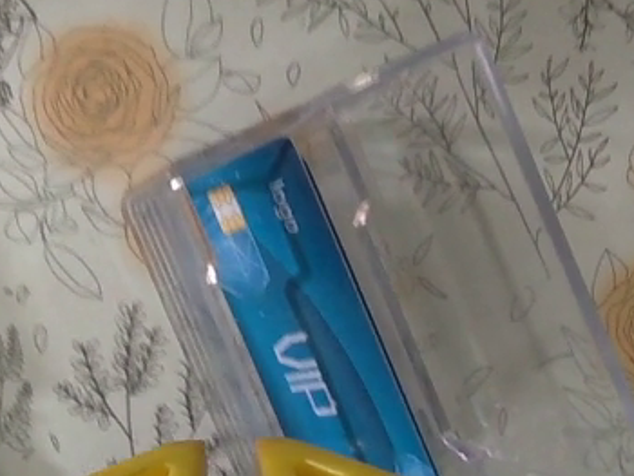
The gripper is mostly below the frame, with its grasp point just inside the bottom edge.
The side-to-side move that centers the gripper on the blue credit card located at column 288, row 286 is 14 mm to the right.
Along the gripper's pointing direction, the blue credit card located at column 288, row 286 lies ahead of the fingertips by 68 mm.
